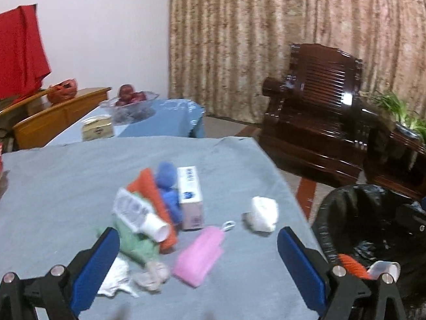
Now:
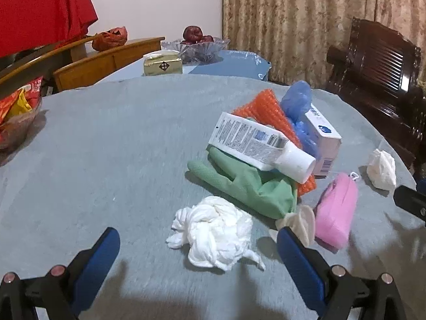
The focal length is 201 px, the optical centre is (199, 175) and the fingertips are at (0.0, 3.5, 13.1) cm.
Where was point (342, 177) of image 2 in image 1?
[207, 230]
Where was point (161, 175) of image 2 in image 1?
[82, 236]
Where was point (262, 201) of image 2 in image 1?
[133, 254]
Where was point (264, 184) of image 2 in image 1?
[139, 241]
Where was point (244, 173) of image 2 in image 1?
[125, 234]
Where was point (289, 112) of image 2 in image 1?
[161, 185]
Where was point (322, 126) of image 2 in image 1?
[187, 192]
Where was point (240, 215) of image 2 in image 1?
[116, 263]
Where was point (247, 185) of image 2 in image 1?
[125, 243]
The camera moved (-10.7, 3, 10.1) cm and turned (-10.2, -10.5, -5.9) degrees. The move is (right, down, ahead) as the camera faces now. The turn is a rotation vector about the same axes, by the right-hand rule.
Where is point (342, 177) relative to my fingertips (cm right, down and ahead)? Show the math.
Match in image 1: (207, 230)
Lens distortion: too large to triangulate
Estimated depth ≈ 18.5 cm
Right of the camera ≈ 16.3 cm
Down from the camera ≈ 0.2 cm
Offset = (right, down, depth) - fingertips = (16.3, 0.2, 18.5) - (0.0, 3.5, 13.1) = (16.3, -3.3, 5.4) cm
Between the fingers? no
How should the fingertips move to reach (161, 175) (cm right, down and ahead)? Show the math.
Match in image 1: (82, 236)
Lens distortion: too large to triangulate
Estimated depth ≈ 24.1 cm
Right of the camera = (x - centre x) · depth / focal length = (161 - 199) · 24.1 / 201 = -4.6 cm
Down from the camera = (y - centre y) · depth / focal length = (175 - 175) · 24.1 / 201 = 0.0 cm
Offset = (right, down, depth) - fingertips = (-4.6, 0.0, 24.1) - (0.0, 3.5, 13.1) = (-4.6, -3.5, 11.0) cm
Between the fingers? no
